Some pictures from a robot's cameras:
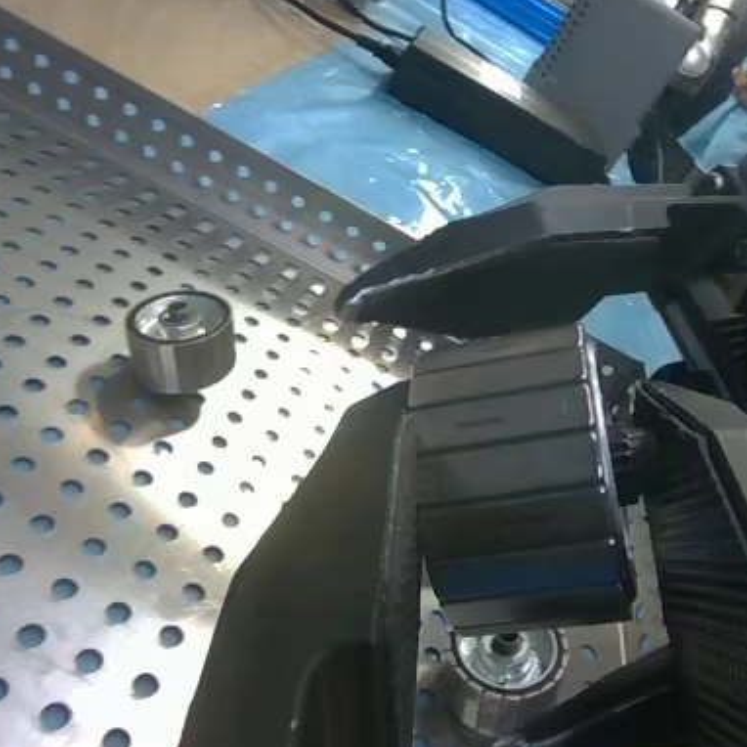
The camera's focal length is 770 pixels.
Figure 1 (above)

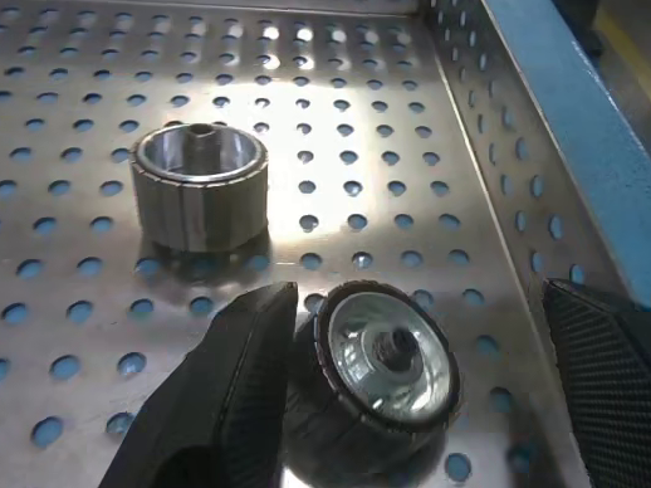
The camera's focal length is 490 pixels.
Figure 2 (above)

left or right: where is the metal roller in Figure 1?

Left.

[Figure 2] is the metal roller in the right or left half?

Left.

